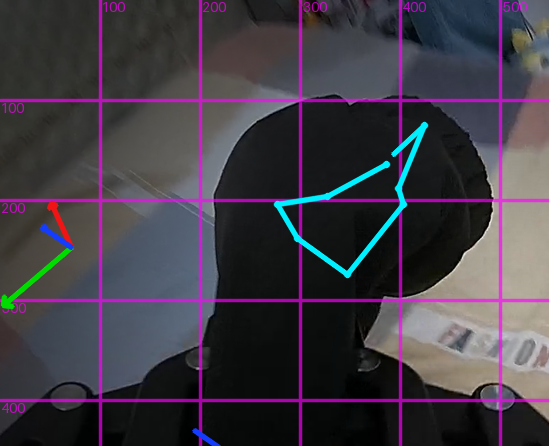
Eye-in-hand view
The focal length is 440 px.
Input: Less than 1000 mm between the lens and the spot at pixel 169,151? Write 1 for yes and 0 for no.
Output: 1
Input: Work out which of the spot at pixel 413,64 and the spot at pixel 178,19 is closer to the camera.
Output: spot at pixel 413,64
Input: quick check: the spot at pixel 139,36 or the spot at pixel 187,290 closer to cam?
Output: spot at pixel 187,290
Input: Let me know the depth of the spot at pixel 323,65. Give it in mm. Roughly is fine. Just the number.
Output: 564
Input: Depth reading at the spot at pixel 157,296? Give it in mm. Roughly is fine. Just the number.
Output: 445
